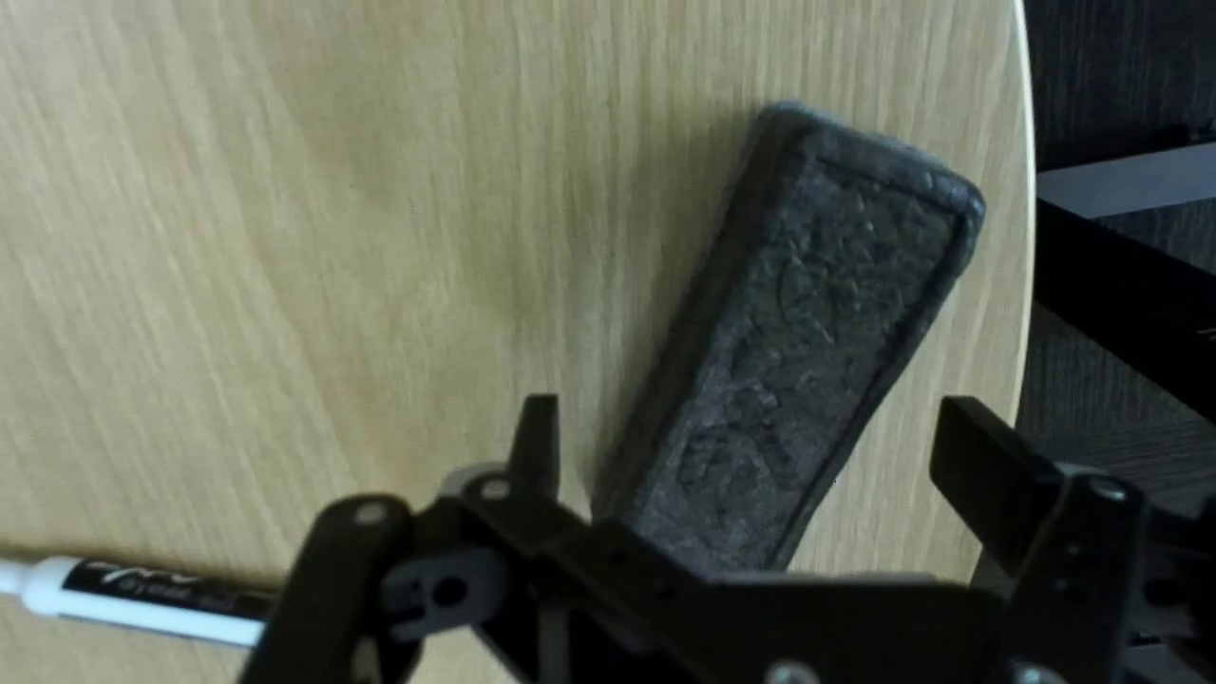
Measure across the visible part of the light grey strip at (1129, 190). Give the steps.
True size ≈ 7.2 cm
Opposite edges: (1124, 158), (1133, 211)
Size in pixels = √((1133 - 1124)² + (211 - 158)²) = 54 px
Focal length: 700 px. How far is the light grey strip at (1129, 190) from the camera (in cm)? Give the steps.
Distance = focal length · true size / size in pixels = 700 · 7.2 / 54 = 93.3 cm
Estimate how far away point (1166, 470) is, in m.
1.107
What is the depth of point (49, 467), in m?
0.205
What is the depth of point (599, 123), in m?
0.165
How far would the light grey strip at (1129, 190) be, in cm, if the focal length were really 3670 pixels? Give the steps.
Distance = focal length · true size / size in pixels = 3670 · 7.2 / 54 = 489.3 cm
